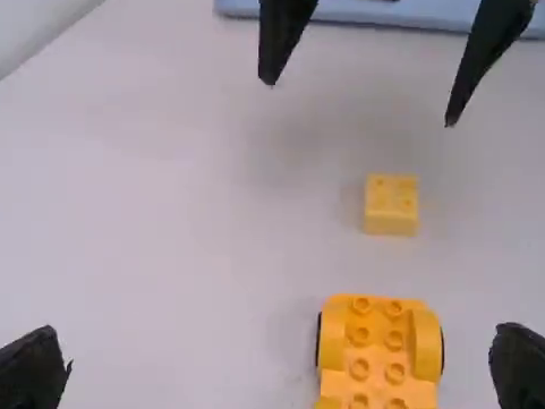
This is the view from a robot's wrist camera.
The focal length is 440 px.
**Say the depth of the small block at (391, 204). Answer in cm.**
The camera is 27.4 centimetres from the small block at (391, 204).

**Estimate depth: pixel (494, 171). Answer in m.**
I'd say 0.314 metres.

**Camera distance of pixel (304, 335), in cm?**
Looks like 24.4 centimetres.

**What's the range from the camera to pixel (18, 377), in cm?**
Pixel (18, 377) sits about 8.0 centimetres away.

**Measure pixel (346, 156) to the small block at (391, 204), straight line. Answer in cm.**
Approximately 7.3 centimetres.

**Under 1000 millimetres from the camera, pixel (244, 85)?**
Yes.

